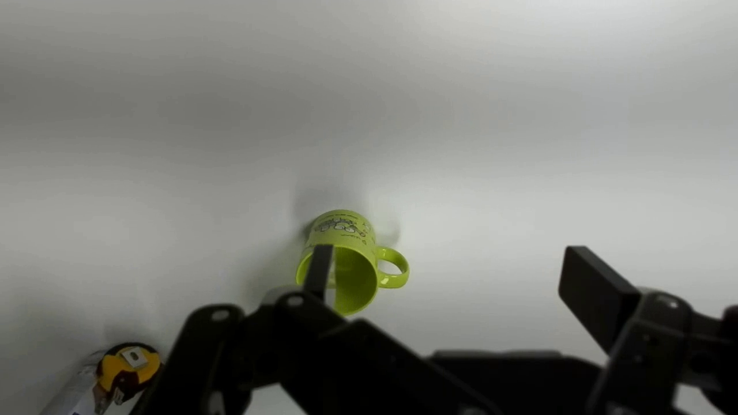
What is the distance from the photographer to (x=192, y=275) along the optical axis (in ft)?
1.76

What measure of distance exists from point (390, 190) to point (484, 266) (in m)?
0.16

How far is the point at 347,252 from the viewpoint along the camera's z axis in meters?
0.52

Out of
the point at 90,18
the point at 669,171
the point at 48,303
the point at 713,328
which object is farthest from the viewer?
the point at 48,303

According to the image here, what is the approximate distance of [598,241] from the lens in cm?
52.5

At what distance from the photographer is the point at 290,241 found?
1.711ft

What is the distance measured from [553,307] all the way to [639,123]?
25.0 cm

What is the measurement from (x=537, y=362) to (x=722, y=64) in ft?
1.70

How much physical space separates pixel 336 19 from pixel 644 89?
335 millimetres

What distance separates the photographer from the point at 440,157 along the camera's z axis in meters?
0.48

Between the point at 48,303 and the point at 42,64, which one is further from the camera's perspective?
the point at 48,303

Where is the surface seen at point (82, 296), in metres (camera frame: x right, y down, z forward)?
(-0.374, 0.112, 0.547)

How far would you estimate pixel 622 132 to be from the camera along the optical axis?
47.2 cm

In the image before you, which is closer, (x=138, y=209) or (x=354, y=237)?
(x=354, y=237)

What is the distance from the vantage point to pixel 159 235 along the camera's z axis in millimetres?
515

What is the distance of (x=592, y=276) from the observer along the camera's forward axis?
0.452 ft

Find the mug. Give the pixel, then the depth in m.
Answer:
(340,230), 0.444 m

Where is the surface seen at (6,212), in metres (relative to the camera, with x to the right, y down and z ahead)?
(-0.433, 0.004, 0.501)
